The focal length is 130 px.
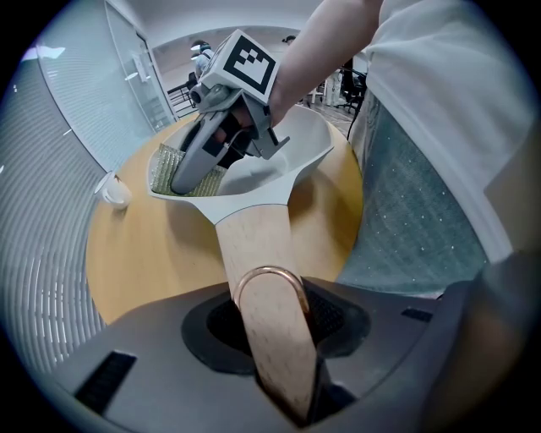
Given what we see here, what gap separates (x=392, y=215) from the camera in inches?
4.49

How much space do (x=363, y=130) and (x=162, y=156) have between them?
1.021ft

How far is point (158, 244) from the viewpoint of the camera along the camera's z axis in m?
0.180

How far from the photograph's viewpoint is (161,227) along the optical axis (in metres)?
0.197

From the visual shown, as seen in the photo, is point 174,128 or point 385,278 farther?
point 174,128

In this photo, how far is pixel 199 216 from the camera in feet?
0.659

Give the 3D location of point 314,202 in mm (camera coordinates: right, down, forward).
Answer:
(67, -20, 204)

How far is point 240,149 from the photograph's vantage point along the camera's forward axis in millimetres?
169

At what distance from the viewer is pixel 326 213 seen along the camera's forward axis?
19.3 centimetres

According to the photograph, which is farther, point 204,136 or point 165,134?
point 165,134

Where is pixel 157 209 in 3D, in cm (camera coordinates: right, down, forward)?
(-25.0, -1.2, 22.0)

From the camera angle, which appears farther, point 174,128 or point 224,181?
point 174,128

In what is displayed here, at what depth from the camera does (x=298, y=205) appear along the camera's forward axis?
0.665 ft

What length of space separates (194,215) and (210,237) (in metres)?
0.058

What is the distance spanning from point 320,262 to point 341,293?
0.096 meters

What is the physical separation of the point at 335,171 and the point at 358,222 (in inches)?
4.58

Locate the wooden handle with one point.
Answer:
(253, 246)

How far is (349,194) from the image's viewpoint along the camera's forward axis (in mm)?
207
